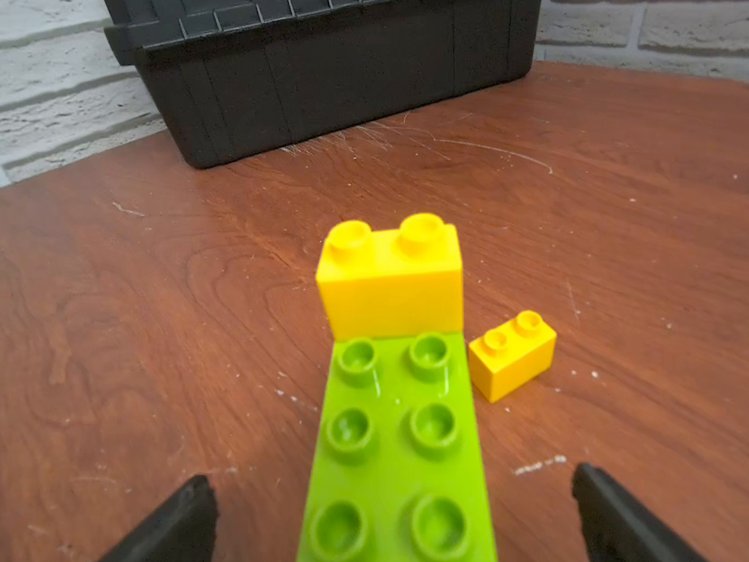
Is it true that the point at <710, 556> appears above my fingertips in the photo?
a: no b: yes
a
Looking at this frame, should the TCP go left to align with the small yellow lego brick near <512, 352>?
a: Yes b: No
b
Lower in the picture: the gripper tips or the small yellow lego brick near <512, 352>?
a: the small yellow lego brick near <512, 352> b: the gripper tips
b
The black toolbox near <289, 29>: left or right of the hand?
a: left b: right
a
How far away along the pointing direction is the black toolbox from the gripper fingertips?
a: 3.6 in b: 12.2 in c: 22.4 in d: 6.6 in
b
